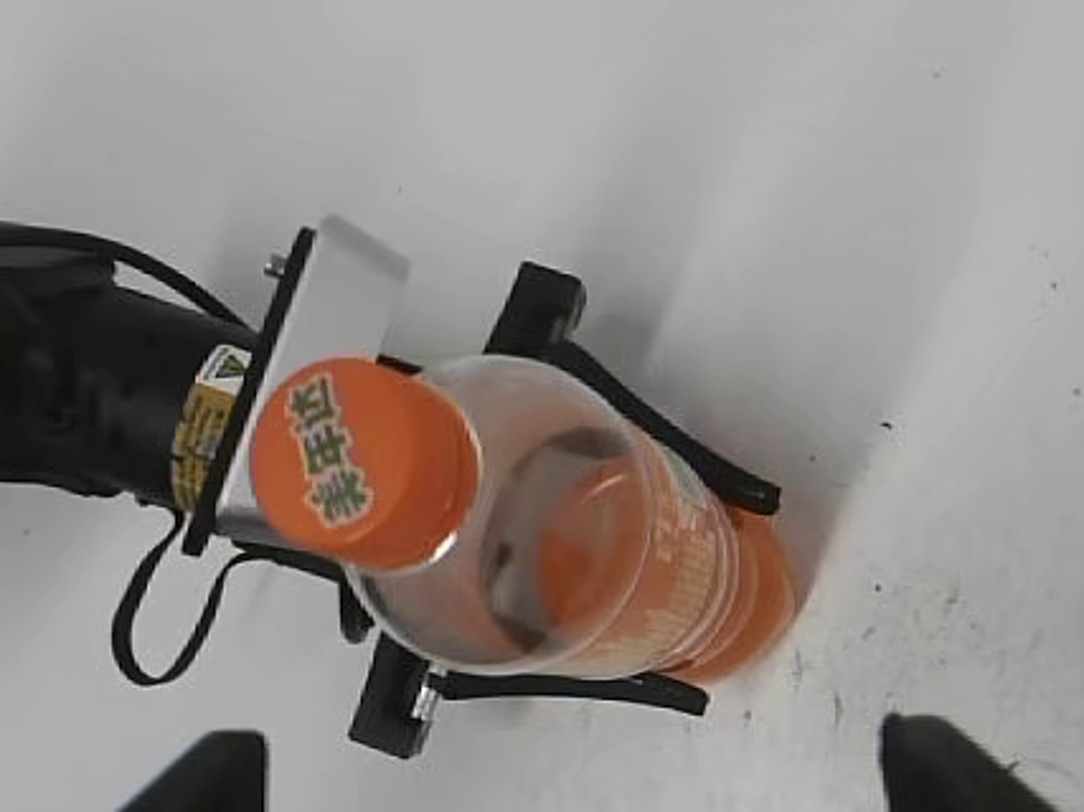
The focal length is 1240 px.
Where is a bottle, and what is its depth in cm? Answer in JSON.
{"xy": [506, 521], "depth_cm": 20.5}
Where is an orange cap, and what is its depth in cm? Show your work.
Position in the image: (364, 458)
Edge pixels: (257, 425), (469, 504)
Size in pixels = √((469 - 257)² + (504 - 425)²) = 226 px
Real size ≈ 3.4 cm
Depth = focal length · real size / size in pixels = 1240 · 3.4 / 226 = 18.7 cm
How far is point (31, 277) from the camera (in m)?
0.345
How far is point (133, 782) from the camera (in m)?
0.471
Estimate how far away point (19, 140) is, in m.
0.524
